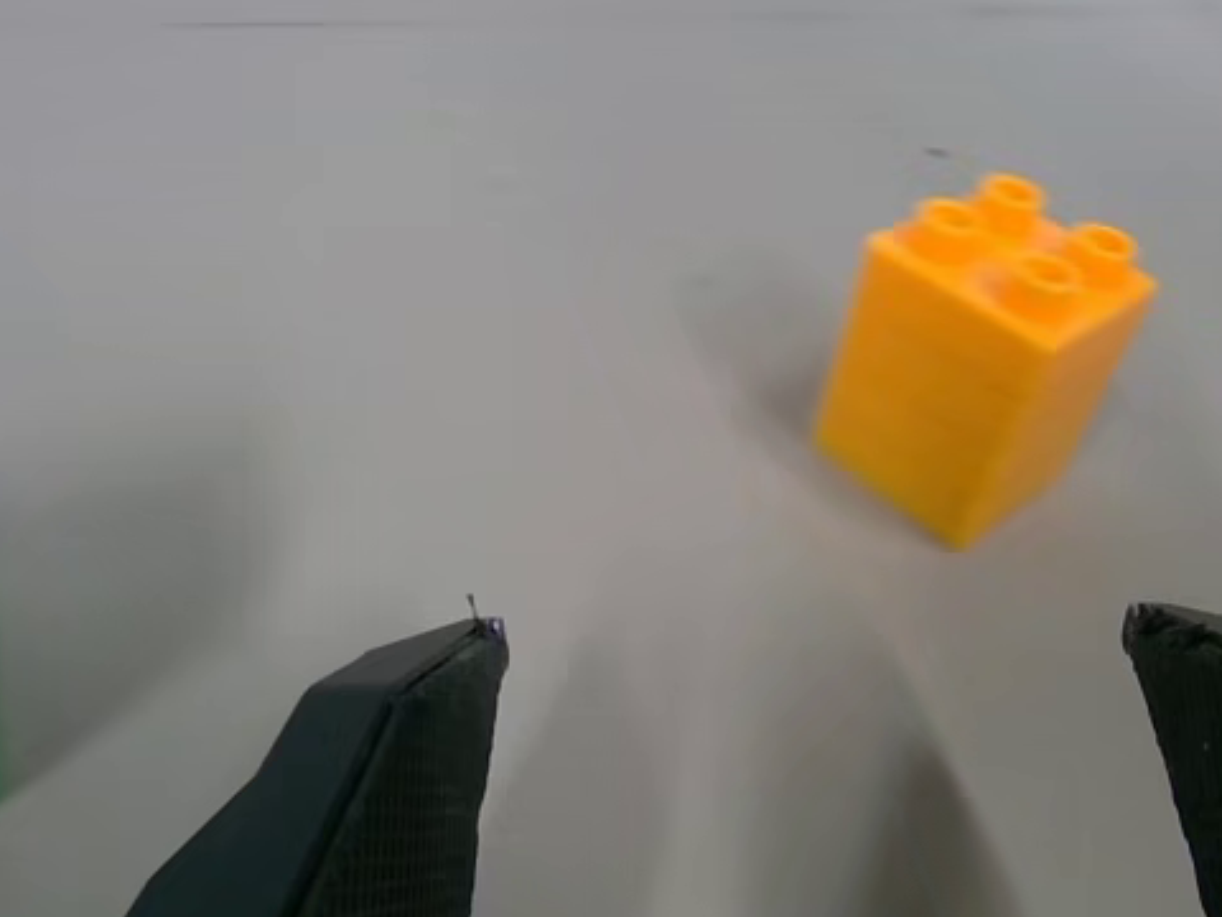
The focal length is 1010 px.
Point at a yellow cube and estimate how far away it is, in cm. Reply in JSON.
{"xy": [994, 319], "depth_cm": 13.7}
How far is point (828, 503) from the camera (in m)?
0.163
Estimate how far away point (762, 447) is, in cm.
16.9
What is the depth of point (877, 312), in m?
0.149
